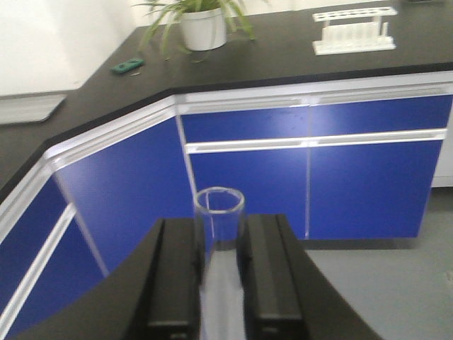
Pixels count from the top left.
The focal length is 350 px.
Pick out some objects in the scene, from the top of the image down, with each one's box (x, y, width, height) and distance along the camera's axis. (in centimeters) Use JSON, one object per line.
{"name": "white rack", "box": [313, 7, 85, 48], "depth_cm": 100.6}
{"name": "white plant pot", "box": [180, 8, 46, 43], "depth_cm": 114.2}

